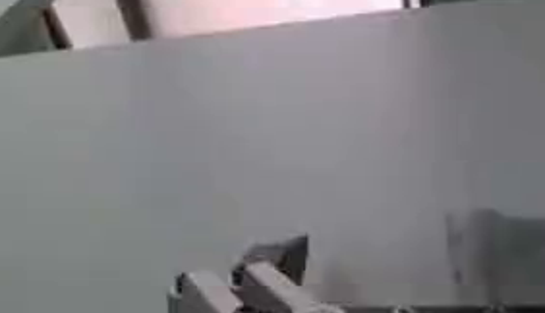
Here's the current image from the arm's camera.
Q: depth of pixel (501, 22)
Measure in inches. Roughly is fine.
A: Depth: 14 inches.
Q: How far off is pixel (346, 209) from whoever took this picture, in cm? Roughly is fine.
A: Roughly 26 centimetres from the viewpoint.
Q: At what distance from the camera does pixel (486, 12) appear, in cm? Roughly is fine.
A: The depth is 38 centimetres.
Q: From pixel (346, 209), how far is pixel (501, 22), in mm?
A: It comes to 181 millimetres.
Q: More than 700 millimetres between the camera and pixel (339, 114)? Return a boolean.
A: false
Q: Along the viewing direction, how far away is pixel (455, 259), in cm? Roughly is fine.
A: 22 centimetres.
